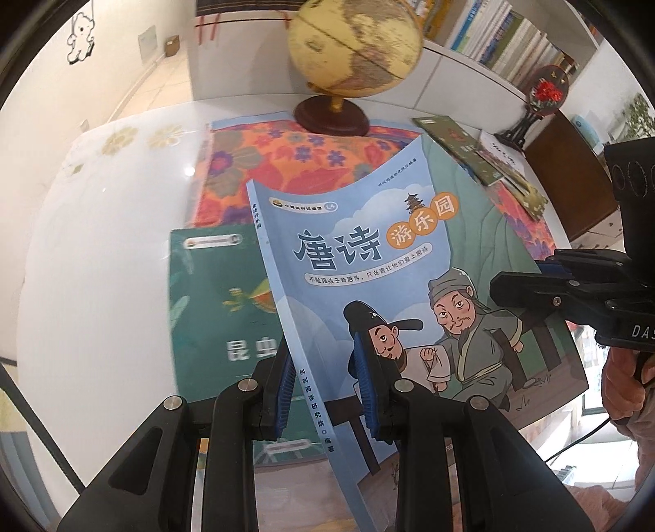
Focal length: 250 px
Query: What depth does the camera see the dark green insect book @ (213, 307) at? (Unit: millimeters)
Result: 201 millimeters
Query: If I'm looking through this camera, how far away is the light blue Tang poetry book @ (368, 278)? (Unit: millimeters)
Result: 160 millimeters
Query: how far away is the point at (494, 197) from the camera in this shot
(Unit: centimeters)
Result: 40.5 centimeters
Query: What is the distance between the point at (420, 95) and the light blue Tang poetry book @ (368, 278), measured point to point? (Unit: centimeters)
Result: 55.3 centimeters
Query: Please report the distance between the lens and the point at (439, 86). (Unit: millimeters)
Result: 426 millimeters
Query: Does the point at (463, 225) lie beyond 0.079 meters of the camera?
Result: yes
